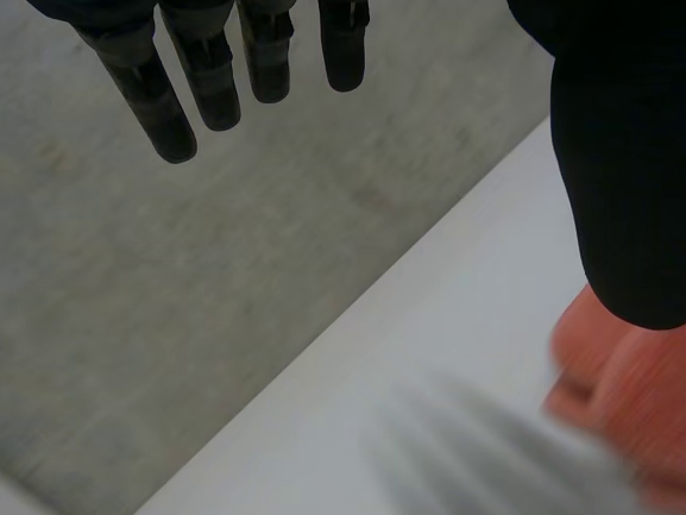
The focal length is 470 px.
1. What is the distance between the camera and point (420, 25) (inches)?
The camera is 27.4 in from point (420, 25).
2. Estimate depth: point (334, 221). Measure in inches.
Point (334, 221) sits about 27.1 in away.
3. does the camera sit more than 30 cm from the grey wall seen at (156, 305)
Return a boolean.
True
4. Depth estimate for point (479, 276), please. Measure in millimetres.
It's roughly 469 mm from the lens.
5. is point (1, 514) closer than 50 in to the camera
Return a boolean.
True
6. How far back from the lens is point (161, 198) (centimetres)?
I'd estimate 62.7 cm.
